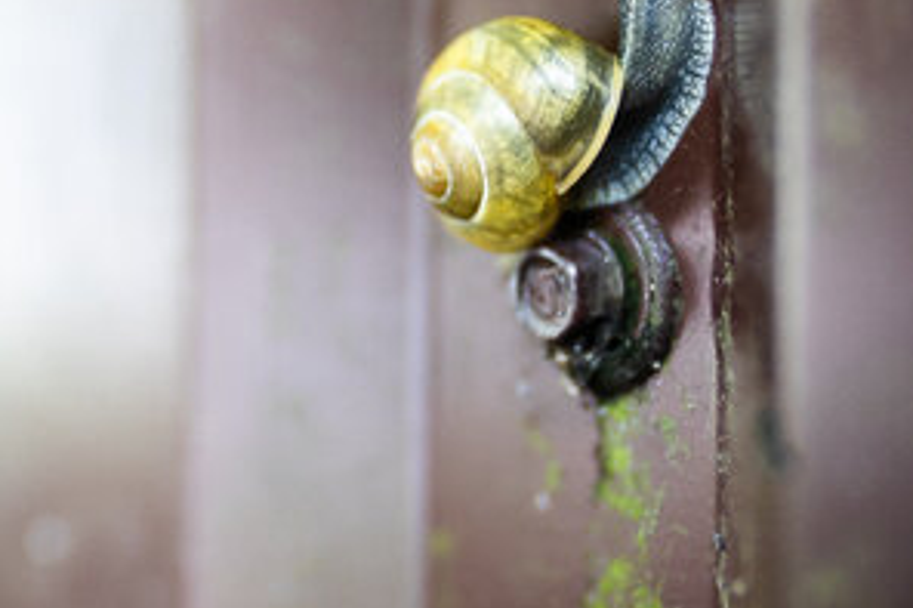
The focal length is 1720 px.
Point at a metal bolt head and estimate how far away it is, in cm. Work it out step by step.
Pixel: (603, 297)
Edge pixels: (599, 399), (606, 208)
Size in the image = √((606 - 599)² + (399 - 208)²) = 191 px
Real size ≈ 1.5 cm
Distance = focal length · real size / size in the image = 1720 · 1.5 / 191 = 13.5 cm
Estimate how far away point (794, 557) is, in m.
0.122
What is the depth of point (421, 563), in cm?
16.3
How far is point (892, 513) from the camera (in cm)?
11.7
